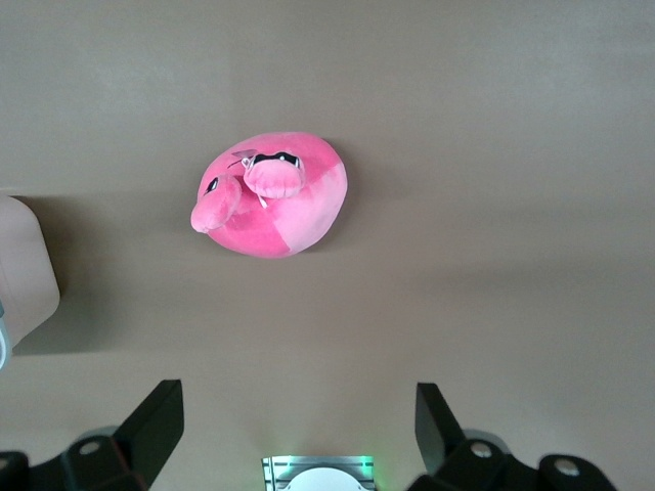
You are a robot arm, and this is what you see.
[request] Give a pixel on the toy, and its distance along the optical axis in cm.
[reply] (277, 199), 40.0 cm
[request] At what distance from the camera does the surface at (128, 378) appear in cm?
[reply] 65.6
